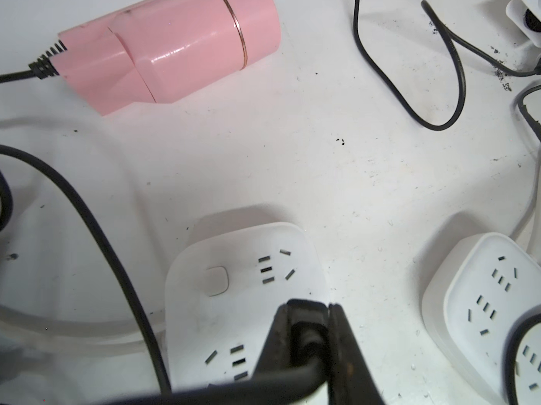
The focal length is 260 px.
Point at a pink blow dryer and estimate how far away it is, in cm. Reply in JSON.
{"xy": [147, 54], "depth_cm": 17.9}
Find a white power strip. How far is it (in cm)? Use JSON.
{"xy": [489, 286], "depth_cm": 19.0}
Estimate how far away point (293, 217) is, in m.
0.212
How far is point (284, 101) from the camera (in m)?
0.251
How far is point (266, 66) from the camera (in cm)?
26.2
